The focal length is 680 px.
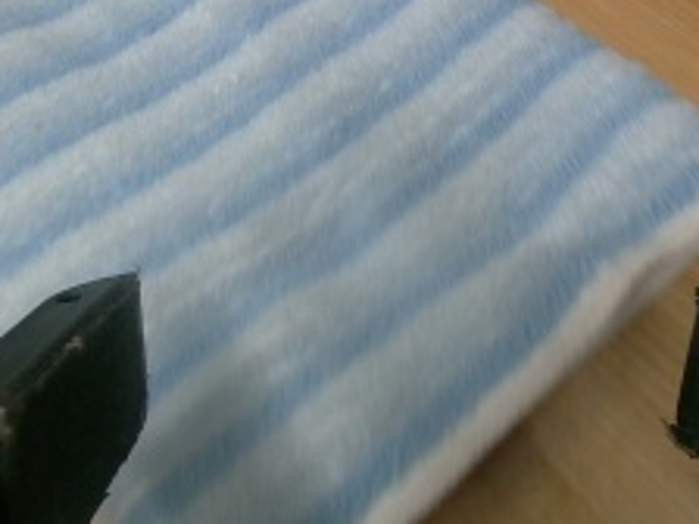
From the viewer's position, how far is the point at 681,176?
0.138 meters

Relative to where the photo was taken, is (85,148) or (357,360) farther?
(85,148)

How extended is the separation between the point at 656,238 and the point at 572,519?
56 millimetres

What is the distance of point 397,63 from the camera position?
0.160m

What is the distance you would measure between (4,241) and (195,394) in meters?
0.054

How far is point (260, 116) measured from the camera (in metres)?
0.153

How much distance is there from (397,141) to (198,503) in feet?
0.278

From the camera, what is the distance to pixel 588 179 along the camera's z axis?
141 millimetres

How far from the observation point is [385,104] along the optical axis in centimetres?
15.5

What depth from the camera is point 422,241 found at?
0.454 feet

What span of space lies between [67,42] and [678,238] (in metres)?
0.145

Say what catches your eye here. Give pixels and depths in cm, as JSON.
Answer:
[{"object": "towel", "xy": [310, 223], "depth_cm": 14.0}]

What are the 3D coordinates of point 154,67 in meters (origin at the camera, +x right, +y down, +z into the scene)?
(-0.046, -0.046, 0.161)

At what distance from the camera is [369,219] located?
141 millimetres

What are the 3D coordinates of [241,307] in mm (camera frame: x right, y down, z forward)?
(-21, 9, 131)

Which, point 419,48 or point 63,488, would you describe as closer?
point 63,488

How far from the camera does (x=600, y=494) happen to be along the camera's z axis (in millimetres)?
123

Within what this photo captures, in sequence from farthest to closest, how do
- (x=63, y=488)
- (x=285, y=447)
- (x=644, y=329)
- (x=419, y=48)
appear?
(x=419, y=48) > (x=644, y=329) > (x=285, y=447) > (x=63, y=488)
